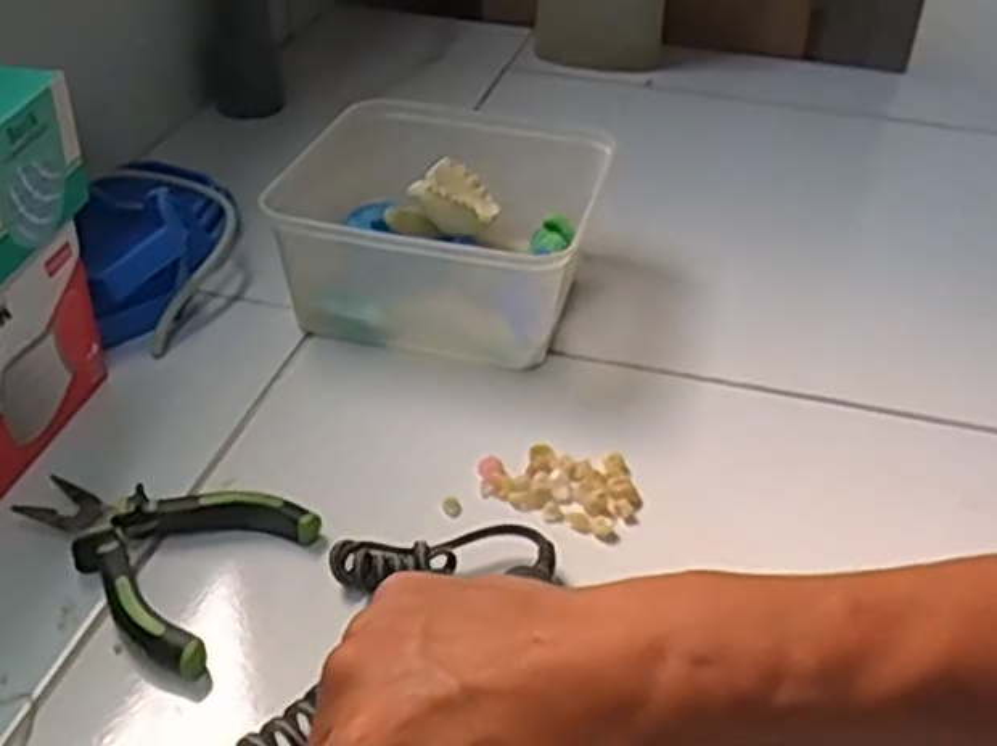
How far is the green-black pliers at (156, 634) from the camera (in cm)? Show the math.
Edges: (11, 507), (206, 672)
Real size across the view ≈ 10.1 cm
Apparent size = √((206 − 11)² + (672 − 507)²) = 255 px
Focal length ≈ 1070 px
Distance = focal length × real size / apparent size = 1070 × 10.1 / 255 = 42.4 cm
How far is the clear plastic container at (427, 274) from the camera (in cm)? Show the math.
Edges: (258, 199), (578, 256)
Real size across the view ≈ 17.9 cm
Apparent size = √((578 − 258)² + (256 − 199)²) = 325 px
Distance = focal length × real size / apparent size = 1070 × 17.9 / 325 = 58.9 cm
